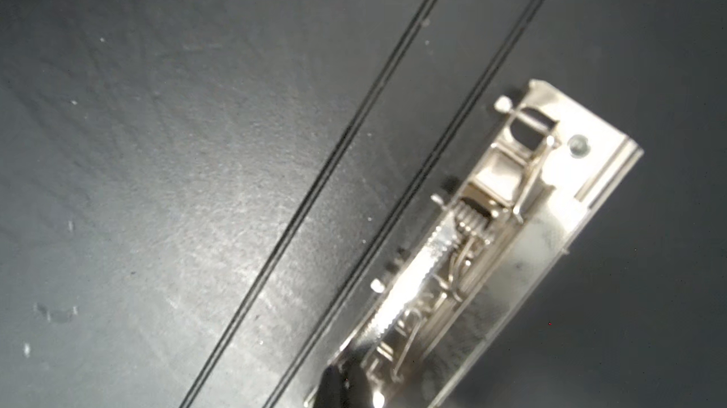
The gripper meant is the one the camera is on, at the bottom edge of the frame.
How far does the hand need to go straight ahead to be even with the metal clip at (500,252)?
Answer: 9 mm
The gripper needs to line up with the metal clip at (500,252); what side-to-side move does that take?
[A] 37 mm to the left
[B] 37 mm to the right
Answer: [B]
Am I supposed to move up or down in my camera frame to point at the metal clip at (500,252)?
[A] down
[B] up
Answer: [B]
